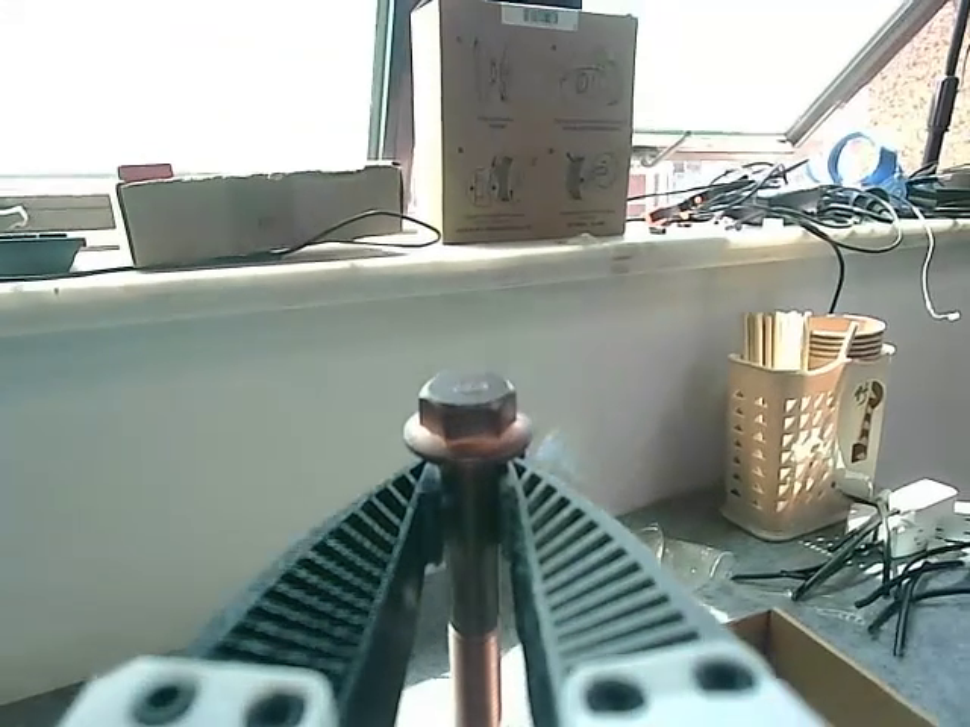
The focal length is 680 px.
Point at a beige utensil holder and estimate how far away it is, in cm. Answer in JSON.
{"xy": [782, 412], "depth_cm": 58.2}
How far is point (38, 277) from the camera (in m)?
0.406
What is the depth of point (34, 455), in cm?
42.6
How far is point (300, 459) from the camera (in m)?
0.506
